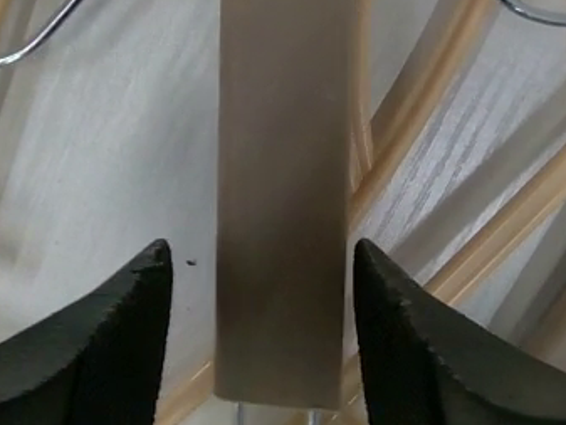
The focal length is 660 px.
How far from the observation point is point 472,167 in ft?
0.543

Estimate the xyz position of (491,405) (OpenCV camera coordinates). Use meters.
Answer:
(0.020, 0.019, 0.065)

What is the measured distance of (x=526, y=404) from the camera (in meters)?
0.067

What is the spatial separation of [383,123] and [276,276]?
1.95 inches

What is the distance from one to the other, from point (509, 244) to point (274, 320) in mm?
59

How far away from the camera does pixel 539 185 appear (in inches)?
6.01

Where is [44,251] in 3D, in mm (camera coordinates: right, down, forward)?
(-61, 10, 169)

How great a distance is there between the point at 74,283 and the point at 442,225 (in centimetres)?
9.6

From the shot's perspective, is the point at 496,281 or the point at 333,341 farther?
the point at 496,281

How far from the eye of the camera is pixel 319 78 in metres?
0.131

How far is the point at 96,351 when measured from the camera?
0.292ft

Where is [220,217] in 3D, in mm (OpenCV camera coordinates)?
(-13, 1, 137)

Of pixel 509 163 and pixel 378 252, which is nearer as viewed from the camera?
pixel 378 252

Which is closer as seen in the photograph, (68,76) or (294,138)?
(294,138)

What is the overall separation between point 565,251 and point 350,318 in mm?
59

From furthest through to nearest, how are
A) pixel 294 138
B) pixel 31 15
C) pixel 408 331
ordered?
pixel 31 15 → pixel 294 138 → pixel 408 331

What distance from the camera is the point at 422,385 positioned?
0.083 metres

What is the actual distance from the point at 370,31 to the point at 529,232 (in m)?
0.061

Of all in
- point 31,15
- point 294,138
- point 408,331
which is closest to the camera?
point 408,331

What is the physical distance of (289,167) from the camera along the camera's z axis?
0.443 feet

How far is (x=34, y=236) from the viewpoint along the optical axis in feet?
0.551

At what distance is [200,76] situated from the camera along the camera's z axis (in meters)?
0.159

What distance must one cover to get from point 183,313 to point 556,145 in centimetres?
10.4
